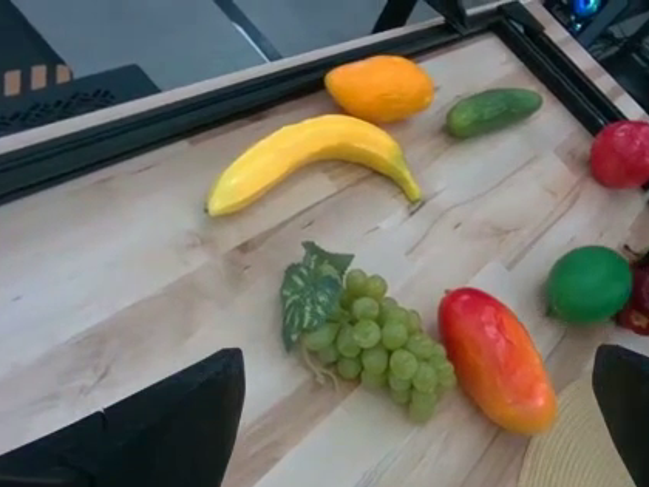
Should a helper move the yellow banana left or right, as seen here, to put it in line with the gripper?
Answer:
right
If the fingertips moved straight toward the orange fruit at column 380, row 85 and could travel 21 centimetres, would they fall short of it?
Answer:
yes
